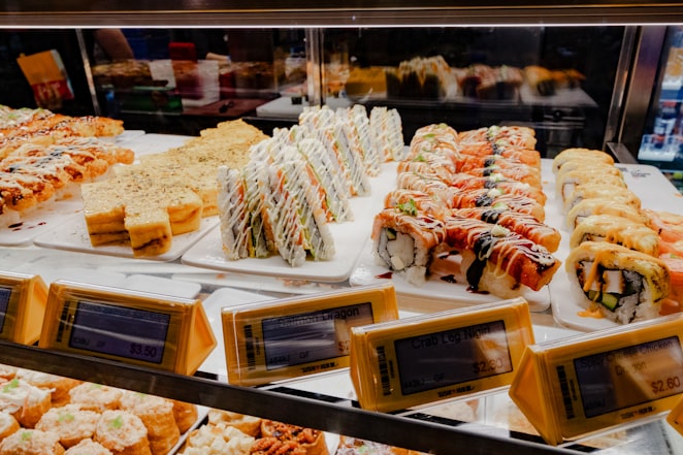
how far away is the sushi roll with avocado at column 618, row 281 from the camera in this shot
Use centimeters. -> 41.6 centimeters
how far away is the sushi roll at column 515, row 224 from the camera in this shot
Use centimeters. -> 48.3 centimeters
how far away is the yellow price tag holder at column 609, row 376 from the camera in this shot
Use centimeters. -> 31.9 centimeters
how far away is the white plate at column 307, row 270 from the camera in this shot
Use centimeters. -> 49.0 centimeters
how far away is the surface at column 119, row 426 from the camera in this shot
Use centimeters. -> 51.5 centimeters
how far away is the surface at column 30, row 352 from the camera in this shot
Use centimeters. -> 39.3 centimeters
